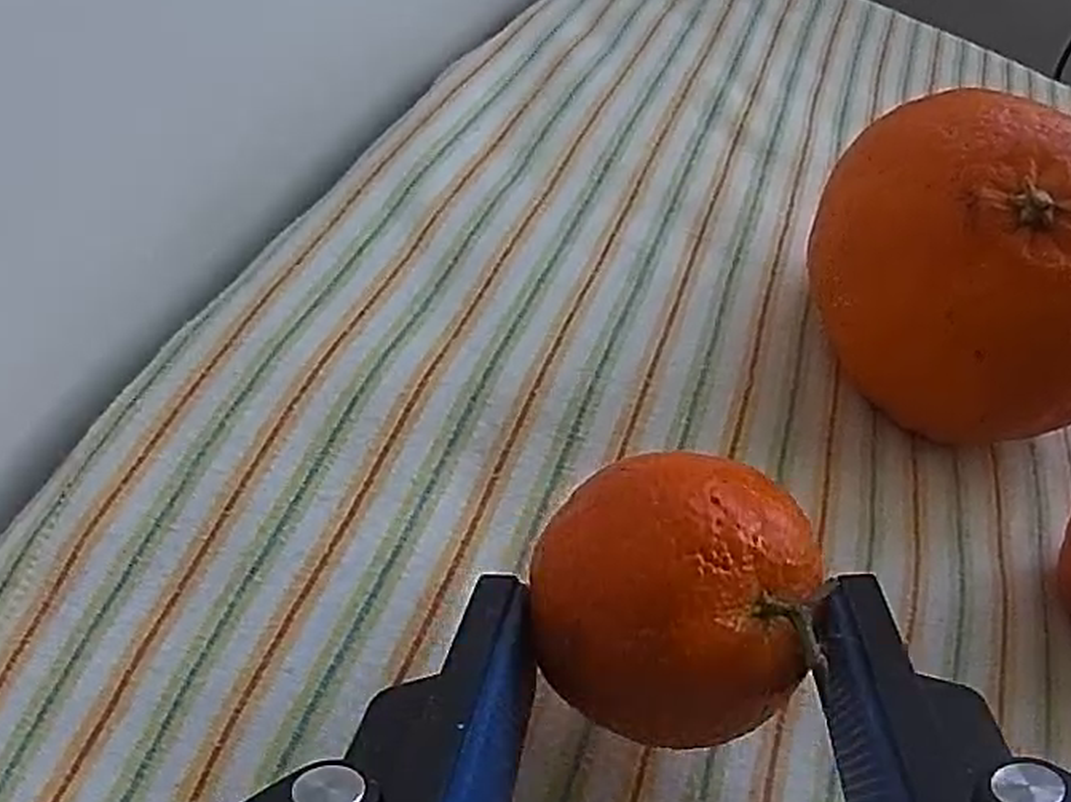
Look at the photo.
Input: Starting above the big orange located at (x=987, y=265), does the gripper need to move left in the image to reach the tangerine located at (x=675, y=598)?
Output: yes
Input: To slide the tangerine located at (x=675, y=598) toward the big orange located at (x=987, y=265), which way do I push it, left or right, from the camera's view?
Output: right
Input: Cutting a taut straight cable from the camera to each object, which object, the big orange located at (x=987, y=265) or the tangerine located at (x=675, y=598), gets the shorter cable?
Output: the tangerine
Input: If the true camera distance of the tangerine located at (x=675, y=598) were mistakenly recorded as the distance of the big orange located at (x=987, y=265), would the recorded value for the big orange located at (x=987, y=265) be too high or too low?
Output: too low
